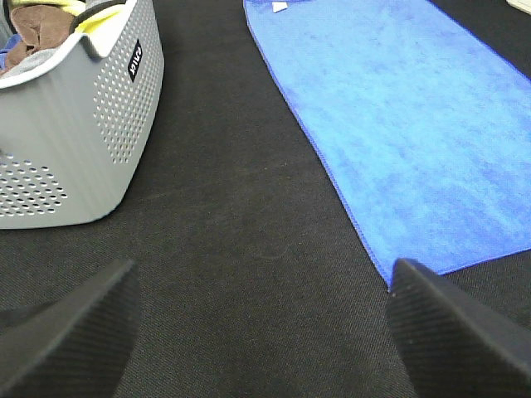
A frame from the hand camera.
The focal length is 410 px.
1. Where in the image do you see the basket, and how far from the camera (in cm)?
75,124, 34.8 centimeters
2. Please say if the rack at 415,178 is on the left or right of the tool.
I can't find the rack in this picture.
